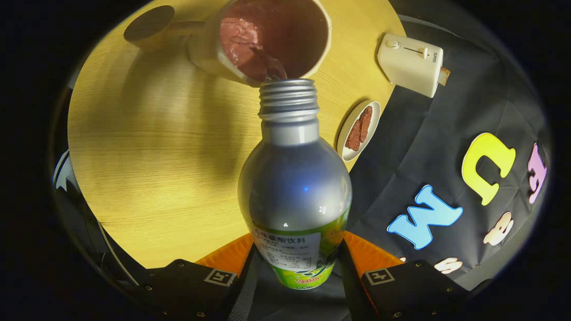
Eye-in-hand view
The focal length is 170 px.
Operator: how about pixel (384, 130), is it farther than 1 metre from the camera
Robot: nope
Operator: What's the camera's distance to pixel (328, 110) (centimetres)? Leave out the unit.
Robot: 32.6
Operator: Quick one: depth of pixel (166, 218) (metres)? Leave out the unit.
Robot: 0.202
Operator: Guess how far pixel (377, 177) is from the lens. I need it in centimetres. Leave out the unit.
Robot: 68.5
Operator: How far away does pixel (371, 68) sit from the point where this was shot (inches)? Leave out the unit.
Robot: 13.0
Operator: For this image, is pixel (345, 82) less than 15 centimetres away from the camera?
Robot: nope
